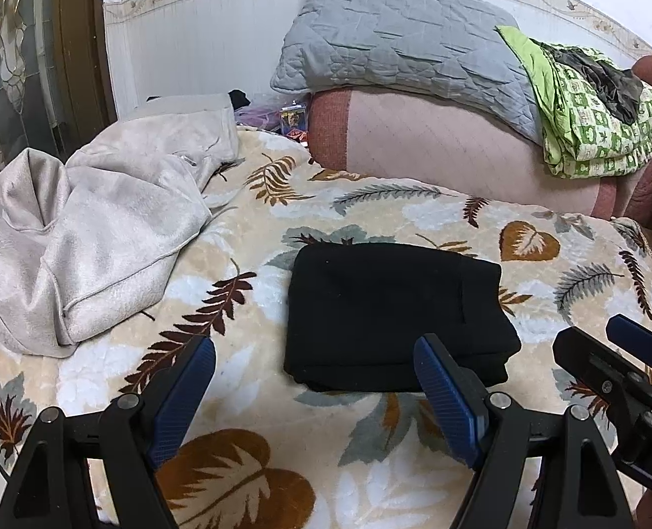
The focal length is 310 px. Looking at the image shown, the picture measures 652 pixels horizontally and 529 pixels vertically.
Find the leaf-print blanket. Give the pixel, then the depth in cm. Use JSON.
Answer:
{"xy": [280, 473], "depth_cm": 18.8}

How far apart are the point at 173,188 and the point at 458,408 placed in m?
0.436

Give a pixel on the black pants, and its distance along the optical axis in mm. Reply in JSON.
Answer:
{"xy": [396, 318], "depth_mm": 257}

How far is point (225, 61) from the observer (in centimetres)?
80.1

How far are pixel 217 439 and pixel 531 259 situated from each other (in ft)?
1.544

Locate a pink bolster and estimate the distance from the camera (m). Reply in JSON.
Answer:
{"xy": [453, 149], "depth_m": 0.558}

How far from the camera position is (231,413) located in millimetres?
221

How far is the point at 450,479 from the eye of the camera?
7.23 inches

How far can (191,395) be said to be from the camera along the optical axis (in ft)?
0.287

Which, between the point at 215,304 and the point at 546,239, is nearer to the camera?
the point at 215,304

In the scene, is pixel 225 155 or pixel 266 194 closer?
pixel 266 194

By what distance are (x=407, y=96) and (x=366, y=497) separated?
2.145 feet

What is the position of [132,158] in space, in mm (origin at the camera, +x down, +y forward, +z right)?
(-192, 454, -352)

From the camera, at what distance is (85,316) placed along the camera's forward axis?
0.232 m

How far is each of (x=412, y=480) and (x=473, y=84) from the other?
0.633 metres

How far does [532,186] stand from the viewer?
0.539 meters

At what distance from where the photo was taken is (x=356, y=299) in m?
0.269

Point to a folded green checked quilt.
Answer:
[597,125]

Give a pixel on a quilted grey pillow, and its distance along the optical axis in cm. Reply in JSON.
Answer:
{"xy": [403, 50], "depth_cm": 47.5}

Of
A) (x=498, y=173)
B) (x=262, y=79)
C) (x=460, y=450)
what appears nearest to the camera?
(x=460, y=450)

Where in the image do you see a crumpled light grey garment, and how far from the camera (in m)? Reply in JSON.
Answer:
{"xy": [91, 239], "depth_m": 0.246}

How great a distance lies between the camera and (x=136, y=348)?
0.250 meters

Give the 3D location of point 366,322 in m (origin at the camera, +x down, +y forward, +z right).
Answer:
(0.049, 0.253, 0.034)
